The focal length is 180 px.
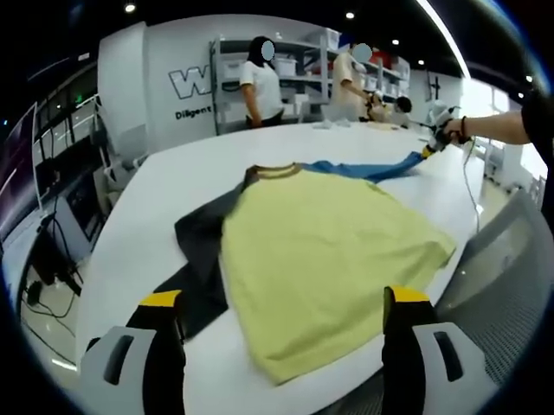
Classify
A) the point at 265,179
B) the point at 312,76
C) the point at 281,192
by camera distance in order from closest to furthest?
1. the point at 281,192
2. the point at 265,179
3. the point at 312,76

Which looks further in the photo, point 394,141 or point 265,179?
point 394,141

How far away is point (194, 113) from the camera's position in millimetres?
2144

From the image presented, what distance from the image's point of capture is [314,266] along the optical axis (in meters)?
0.216

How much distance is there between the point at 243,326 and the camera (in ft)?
0.509

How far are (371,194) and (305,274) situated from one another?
24.8 cm

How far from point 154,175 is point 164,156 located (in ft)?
1.038

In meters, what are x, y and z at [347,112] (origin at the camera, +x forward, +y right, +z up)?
(1.429, 0.597, 0.853)

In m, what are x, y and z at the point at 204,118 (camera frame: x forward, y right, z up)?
(2.253, -1.094, 1.265)

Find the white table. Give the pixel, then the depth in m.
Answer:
[138, 216], 0.327 m

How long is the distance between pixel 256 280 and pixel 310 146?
597mm

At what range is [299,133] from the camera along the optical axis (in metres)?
0.906

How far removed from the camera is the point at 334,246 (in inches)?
9.53

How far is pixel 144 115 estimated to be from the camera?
1.574 meters

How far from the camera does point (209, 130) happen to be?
237.2cm

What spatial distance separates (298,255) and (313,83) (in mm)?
3286

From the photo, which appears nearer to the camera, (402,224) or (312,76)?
(402,224)

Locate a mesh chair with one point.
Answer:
(511, 285)

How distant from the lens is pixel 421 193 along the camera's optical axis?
361 millimetres
